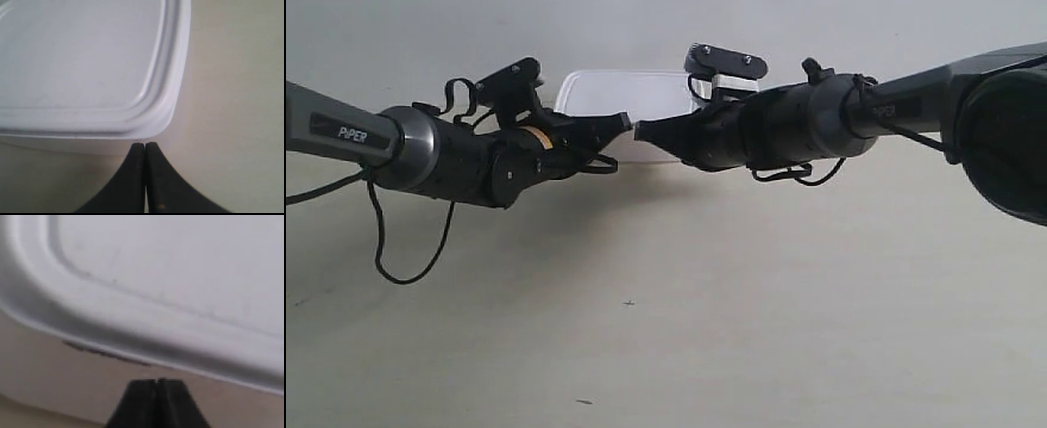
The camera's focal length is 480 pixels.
Input: What's the distance from my viewpoint to the surface at (196, 216)?
Output: 13.8 cm
Input: Is the surface at (149, 382) farther from the camera than the container located at (235, 240)?
Output: no
Input: Where along the depth axis is the surface at (246, 263), counting from the camera?
Output: 13.8 cm
